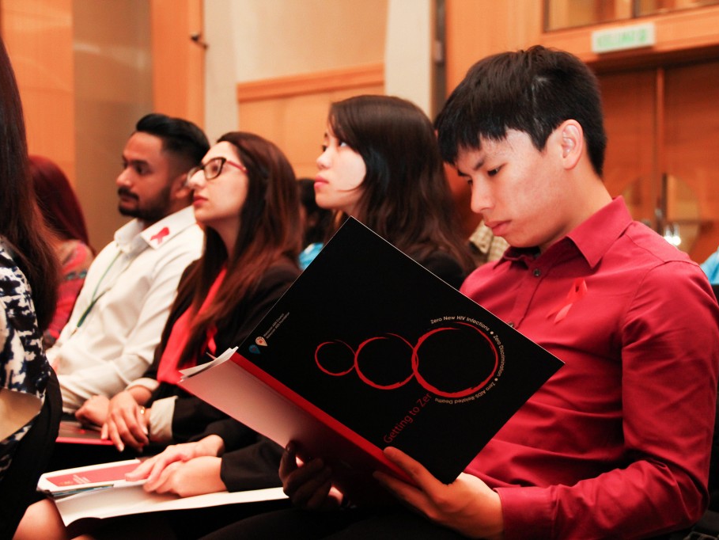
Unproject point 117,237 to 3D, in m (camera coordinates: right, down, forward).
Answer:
(-0.95, -0.13, 2.99)

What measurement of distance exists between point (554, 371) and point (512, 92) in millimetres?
546

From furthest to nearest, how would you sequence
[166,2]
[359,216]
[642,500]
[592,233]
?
[166,2]
[359,216]
[592,233]
[642,500]

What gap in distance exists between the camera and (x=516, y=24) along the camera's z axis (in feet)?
15.0

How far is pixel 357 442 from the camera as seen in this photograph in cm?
104

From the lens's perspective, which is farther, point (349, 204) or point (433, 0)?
point (433, 0)

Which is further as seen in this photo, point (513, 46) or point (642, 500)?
point (513, 46)

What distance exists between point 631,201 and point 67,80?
3.83 m

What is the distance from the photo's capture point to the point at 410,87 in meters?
4.83

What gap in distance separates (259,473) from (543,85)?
1.04 metres

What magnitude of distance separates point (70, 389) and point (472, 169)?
1674mm

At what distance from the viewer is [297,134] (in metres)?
5.62

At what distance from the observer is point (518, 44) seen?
14.9ft

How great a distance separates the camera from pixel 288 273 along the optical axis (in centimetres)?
214

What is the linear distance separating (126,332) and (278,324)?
186 cm

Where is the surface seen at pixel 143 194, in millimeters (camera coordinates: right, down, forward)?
(-890, -311, 3135)

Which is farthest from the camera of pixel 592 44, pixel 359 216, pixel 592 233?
pixel 592 44

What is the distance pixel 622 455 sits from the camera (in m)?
1.15

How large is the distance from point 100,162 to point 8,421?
4991 millimetres

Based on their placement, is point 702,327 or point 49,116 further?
point 49,116

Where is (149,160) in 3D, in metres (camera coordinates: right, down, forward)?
(-0.87, -0.45, 3.16)

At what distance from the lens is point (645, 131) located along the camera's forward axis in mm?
4621

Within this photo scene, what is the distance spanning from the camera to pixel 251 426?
125 centimetres
